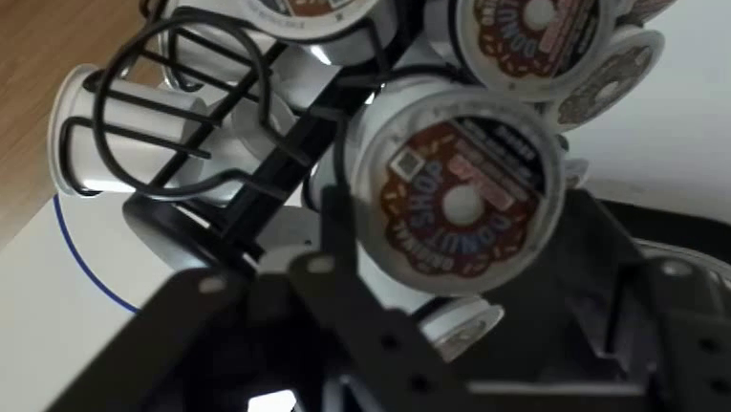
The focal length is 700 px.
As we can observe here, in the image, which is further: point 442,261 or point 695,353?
point 442,261

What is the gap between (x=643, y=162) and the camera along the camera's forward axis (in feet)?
1.983

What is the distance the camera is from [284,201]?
220 mm

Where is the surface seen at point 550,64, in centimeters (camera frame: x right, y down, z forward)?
(5.4, -4.2, 20.6)

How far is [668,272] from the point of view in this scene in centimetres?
12.8

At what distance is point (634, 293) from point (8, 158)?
0.320 metres

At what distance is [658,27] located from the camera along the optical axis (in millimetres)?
482

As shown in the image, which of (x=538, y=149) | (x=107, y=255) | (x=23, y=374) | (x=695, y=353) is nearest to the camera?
(x=695, y=353)

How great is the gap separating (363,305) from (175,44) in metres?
0.178

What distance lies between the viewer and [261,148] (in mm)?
237

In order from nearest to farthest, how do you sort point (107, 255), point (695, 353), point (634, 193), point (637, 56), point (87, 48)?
point (695, 353) → point (637, 56) → point (87, 48) → point (634, 193) → point (107, 255)

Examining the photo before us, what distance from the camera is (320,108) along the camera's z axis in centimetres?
22.5

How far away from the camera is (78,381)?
9.3cm

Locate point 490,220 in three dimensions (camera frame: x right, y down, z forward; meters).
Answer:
(0.028, 0.003, 0.162)

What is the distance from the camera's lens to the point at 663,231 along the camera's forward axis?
63.6 cm

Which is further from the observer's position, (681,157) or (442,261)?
(681,157)

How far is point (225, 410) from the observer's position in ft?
0.391

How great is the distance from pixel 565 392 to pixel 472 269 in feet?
0.221

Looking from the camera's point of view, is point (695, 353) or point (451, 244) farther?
point (451, 244)

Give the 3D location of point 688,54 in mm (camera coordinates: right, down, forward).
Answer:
(219, -104, 485)

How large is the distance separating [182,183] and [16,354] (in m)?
0.659

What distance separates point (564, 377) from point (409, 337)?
1.765 feet
